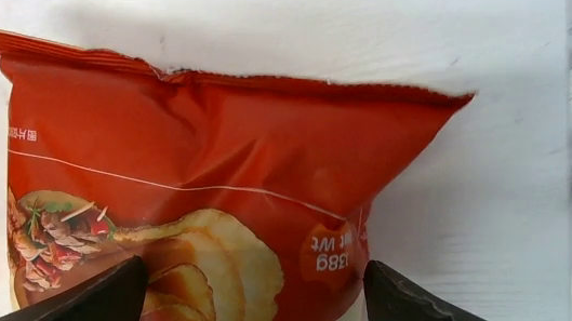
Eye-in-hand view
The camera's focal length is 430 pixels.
### How far must I push the gripper forward so the fingertips line up with the packet near [240, 182]? Tell me briefly.
Around 0.4 inches forward.

